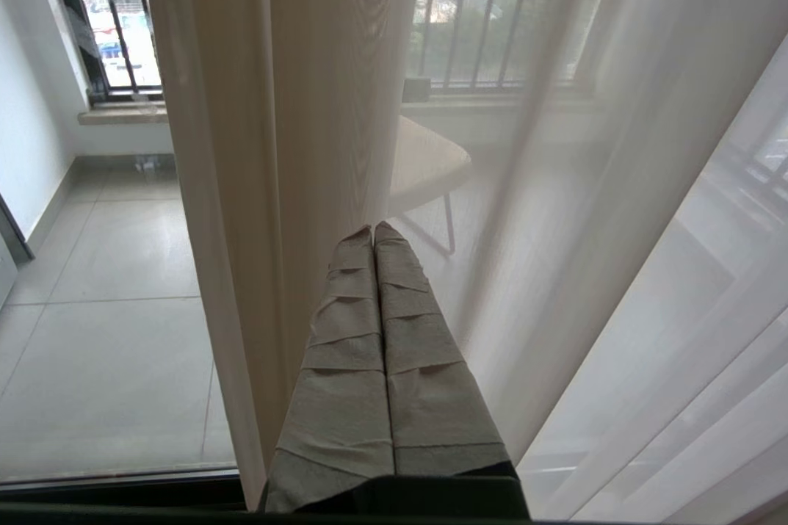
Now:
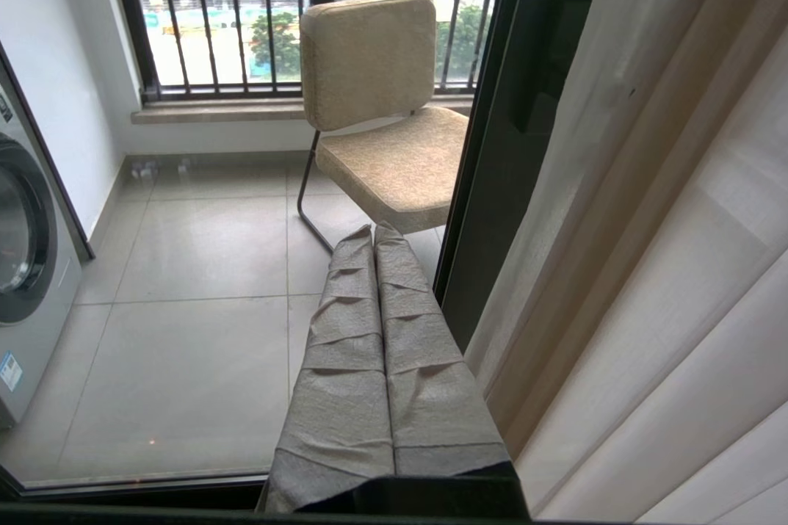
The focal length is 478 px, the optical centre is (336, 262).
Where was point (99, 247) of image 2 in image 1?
[39, 247]
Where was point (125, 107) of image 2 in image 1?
[72, 108]
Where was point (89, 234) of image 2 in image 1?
[27, 235]
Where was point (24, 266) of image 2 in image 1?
out of view
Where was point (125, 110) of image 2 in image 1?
[72, 111]
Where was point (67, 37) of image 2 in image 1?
[4, 37]
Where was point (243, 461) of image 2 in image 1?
[154, 461]
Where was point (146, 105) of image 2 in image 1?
[95, 106]
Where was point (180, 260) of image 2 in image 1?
[119, 260]
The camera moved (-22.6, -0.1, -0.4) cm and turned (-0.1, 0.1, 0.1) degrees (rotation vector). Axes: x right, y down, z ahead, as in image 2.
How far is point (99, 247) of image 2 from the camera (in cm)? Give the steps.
Match in image 1: (39, 247)
Lens distortion: small
Without the rotation = (39, 247) rotated by (0.1, -0.1, -0.1) degrees = (38, 247)
Shift in x = 38 - 99 = -61 px
Pixels from centre = 38 - 336 = -298 px
Depth = (focal length × move right - pixels from centre × move ahead) / shift = (478 × (-22.6) - (-298) × (-0.4)) / (-61) = (-10802.8 - 119.2) / (-61) = -10922 / (-61) = 179.0 cm
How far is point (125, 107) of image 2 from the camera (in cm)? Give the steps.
Match in image 1: (72, 108)
Lens distortion: small
Without the rotation = (72, 108) rotated by (0.1, -0.1, -0.1) degrees = (70, 107)
Shift in x = 70 - 125 = -55 px
Pixels from centre = 70 - 336 = -266 px
Depth = (focal length × move right - pixels from centre × move ahead) / shift = (478 × (-22.6) - (-266) × (-0.4)) / (-55) = (-10802.8 - 106.4) / (-55) = -10909.2 / (-55) = 198.3 cm
